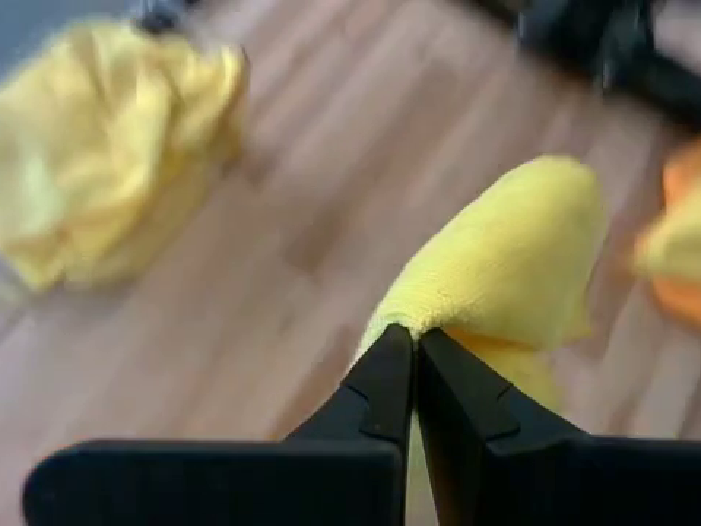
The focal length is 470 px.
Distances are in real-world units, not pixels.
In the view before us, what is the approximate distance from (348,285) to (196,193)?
160 millimetres

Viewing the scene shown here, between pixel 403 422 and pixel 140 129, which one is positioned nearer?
pixel 403 422

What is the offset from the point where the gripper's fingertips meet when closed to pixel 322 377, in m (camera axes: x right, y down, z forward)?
(-0.039, 0.079, 0.299)

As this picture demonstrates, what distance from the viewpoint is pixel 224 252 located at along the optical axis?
43.7cm

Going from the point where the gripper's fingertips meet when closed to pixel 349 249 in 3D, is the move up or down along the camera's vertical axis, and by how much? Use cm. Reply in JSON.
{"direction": "up", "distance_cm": 3.3}

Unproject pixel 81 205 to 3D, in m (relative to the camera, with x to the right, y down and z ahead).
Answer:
(-0.193, -0.041, 0.347)

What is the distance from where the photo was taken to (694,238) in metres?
0.417

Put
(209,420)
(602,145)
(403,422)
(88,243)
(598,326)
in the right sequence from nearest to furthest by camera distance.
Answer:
(403,422) → (88,243) → (209,420) → (598,326) → (602,145)

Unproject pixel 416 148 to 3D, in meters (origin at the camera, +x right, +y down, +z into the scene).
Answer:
(0.069, -0.118, 0.487)

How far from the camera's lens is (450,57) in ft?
1.733

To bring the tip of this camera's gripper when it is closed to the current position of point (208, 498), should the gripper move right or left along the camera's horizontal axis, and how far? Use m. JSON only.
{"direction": "left", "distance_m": 0.026}

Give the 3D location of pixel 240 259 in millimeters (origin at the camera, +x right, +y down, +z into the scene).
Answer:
(-100, -3, 435)

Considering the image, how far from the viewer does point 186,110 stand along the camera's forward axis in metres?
0.374

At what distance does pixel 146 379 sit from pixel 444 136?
0.365 metres

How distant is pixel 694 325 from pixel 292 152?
1.419ft

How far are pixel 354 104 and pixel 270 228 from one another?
0.164 metres

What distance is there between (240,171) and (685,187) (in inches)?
17.94

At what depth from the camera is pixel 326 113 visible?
0.491 metres

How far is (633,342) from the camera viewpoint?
17.19 inches

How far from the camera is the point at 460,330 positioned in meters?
0.115

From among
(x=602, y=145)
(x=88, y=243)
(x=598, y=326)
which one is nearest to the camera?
(x=88, y=243)

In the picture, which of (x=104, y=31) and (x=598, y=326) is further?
(x=598, y=326)

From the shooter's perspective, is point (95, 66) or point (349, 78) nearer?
point (95, 66)

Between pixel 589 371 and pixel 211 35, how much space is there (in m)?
0.511

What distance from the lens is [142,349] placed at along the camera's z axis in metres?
0.404

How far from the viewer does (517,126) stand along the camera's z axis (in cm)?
50.5

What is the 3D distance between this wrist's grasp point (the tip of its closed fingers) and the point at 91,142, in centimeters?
33.3
